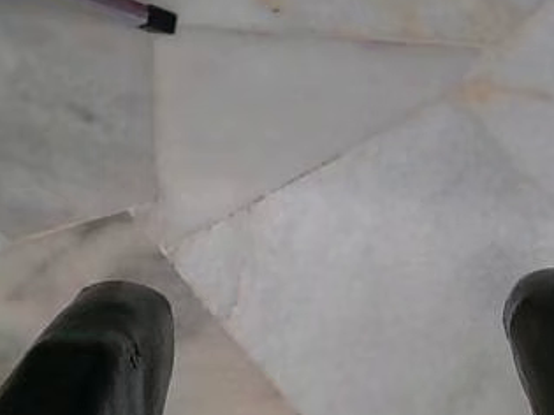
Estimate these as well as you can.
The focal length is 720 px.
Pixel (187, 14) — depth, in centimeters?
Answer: 78.6 centimeters.
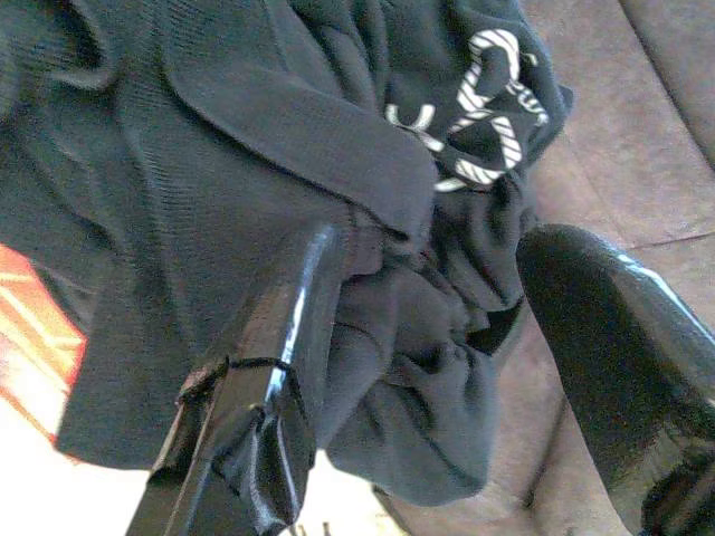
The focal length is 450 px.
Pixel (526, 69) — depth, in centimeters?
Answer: 19.2 centimeters.
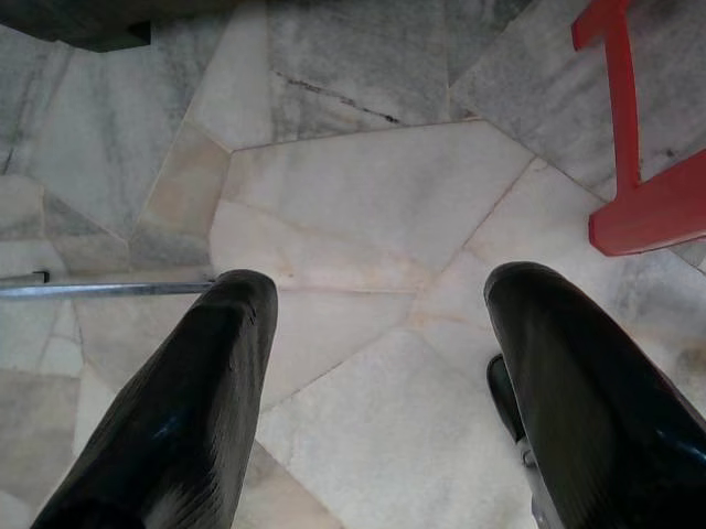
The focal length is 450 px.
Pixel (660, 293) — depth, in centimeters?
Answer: 61.4 centimeters.
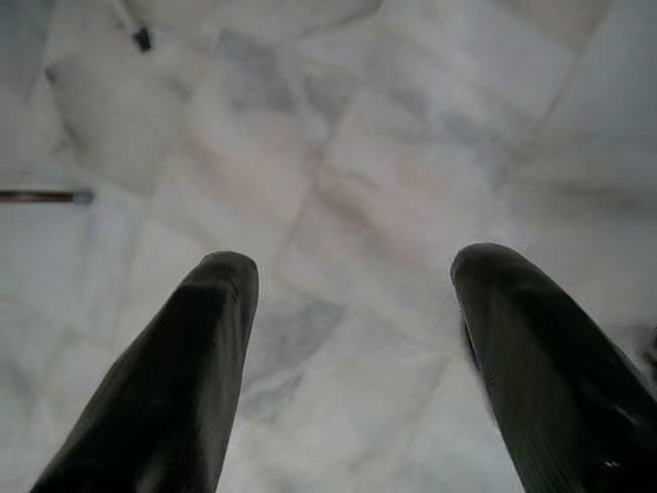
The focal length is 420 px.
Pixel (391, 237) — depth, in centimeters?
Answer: 67.4 centimeters.
